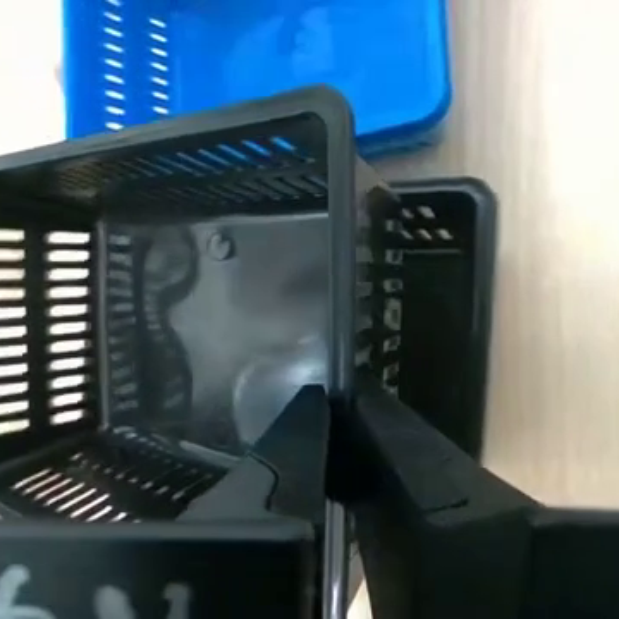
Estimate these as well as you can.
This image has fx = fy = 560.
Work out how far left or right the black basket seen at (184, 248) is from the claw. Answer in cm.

Left 4.1 centimeters.

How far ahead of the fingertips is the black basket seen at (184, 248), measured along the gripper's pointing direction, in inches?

Approximately 3.4 inches.

